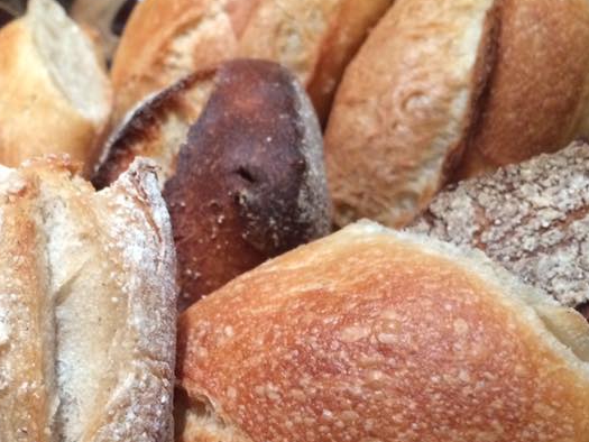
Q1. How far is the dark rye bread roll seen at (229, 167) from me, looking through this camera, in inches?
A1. 15.7 inches, roughly.

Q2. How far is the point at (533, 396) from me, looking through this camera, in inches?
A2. 13.0 inches, roughly.

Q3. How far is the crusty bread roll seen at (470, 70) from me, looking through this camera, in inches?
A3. 16.6 inches, roughly.

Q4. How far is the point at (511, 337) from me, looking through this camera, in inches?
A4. 13.2 inches, roughly.

